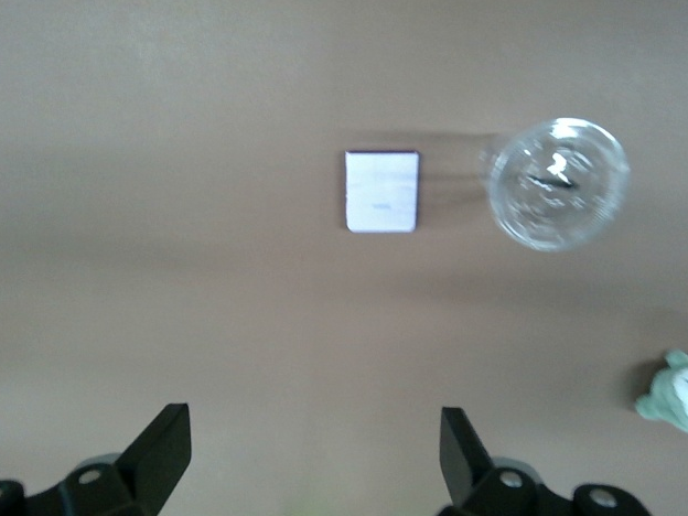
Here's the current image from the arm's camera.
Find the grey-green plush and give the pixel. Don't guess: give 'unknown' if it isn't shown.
(x=674, y=395)
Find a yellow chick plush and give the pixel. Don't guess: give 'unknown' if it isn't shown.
unknown
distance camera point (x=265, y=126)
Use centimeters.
45.4
